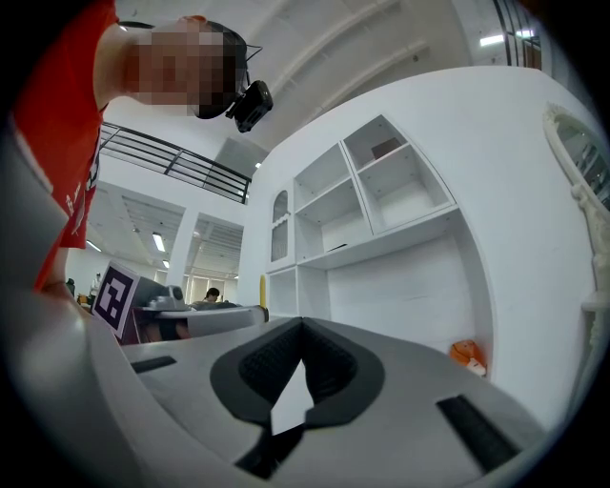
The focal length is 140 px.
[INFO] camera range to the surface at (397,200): 63.6 cm
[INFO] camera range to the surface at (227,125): 279.0 cm
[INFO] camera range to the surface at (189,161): 200.7 cm
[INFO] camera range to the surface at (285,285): 92.0 cm
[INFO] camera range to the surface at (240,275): 188.6 cm
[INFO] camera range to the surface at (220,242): 280.6 cm
